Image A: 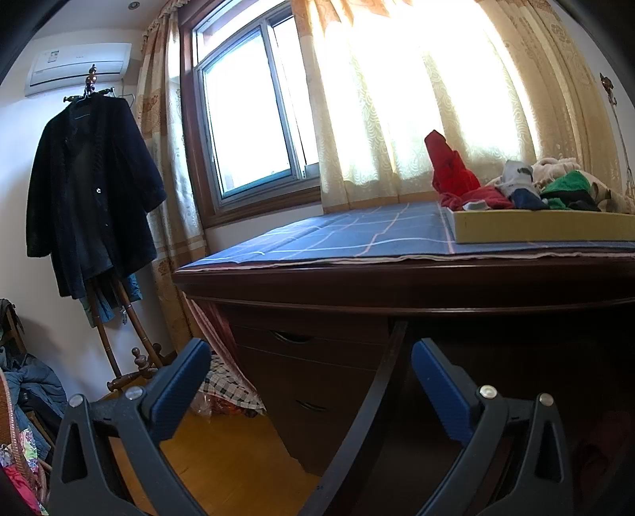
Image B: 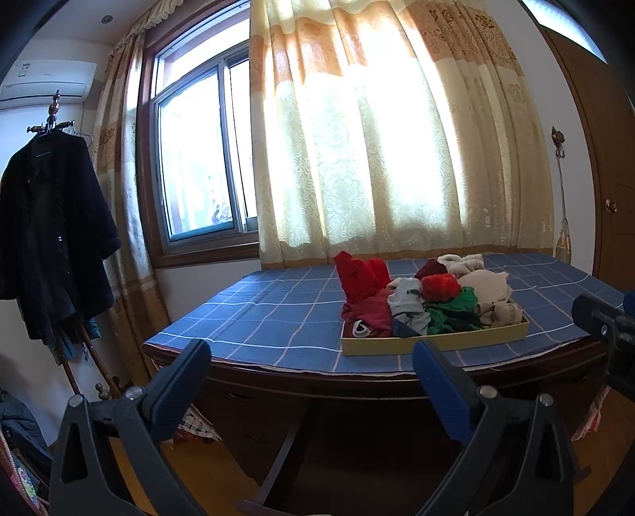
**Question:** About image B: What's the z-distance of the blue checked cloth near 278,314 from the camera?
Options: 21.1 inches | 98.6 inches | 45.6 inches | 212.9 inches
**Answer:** 21.1 inches

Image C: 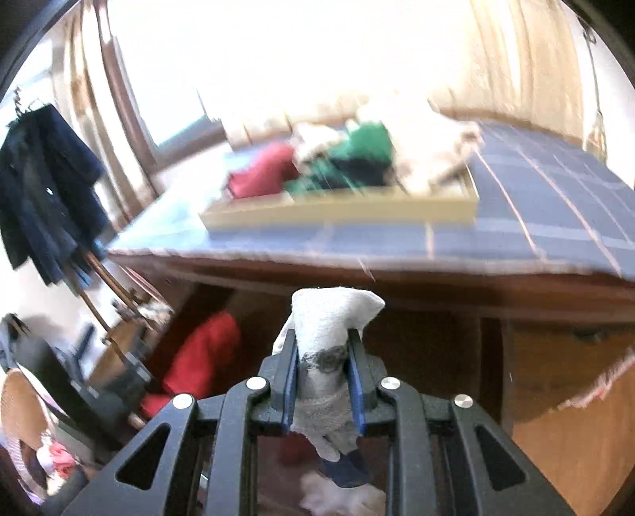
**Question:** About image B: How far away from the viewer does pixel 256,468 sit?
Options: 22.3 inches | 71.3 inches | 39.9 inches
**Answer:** 22.3 inches

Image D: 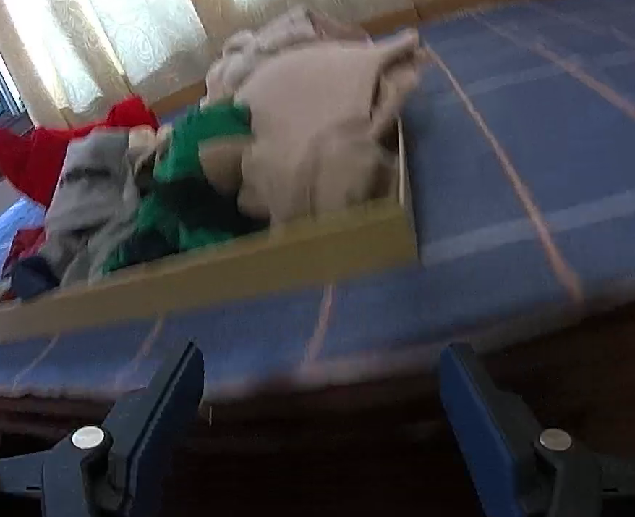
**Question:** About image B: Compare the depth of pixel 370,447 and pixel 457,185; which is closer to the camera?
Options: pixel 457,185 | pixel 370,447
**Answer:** pixel 370,447

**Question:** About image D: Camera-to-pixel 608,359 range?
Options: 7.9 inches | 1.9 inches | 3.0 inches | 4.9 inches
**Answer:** 4.9 inches

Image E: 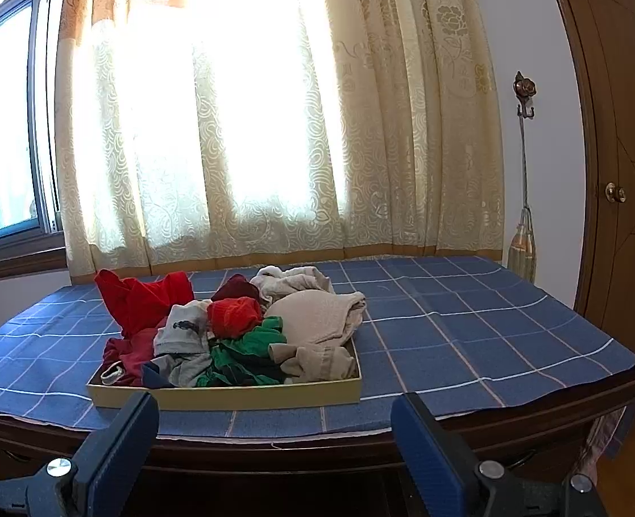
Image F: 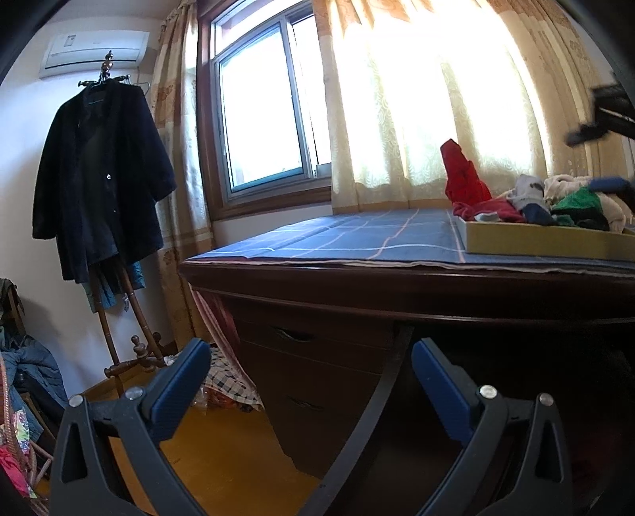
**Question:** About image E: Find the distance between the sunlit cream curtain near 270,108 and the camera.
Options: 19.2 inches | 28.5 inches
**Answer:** 28.5 inches

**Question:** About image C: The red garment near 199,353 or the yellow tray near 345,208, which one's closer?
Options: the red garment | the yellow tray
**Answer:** the yellow tray

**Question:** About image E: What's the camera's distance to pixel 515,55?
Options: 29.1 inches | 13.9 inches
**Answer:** 29.1 inches

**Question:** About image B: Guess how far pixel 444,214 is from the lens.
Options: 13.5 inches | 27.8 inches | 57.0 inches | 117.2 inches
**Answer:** 27.8 inches

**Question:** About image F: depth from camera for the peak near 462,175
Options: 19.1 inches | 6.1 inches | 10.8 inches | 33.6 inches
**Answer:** 10.8 inches

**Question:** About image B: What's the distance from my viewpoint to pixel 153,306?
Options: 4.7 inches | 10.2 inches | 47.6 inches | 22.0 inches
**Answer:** 47.6 inches

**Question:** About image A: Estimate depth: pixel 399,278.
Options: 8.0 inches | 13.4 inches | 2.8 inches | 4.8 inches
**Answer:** 8.0 inches

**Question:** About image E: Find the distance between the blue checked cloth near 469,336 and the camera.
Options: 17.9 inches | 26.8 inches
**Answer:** 17.9 inches

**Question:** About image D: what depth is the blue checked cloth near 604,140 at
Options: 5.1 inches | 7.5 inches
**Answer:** 7.5 inches

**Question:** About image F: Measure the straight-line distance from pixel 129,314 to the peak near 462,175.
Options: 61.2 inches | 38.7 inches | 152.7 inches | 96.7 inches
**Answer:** 61.2 inches

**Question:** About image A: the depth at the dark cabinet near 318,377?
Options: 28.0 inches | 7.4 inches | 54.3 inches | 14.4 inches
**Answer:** 14.4 inches

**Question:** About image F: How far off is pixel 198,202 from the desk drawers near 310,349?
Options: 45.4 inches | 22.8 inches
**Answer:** 45.4 inches

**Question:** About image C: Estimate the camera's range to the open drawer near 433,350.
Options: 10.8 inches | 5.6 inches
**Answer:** 10.8 inches

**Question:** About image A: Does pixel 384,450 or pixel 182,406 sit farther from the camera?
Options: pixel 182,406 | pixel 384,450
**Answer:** pixel 384,450

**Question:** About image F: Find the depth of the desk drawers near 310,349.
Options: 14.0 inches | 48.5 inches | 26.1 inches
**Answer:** 14.0 inches

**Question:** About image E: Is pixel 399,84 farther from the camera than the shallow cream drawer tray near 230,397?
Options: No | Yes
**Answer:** Yes

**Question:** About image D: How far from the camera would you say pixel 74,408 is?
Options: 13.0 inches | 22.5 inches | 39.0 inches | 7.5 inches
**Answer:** 7.5 inches

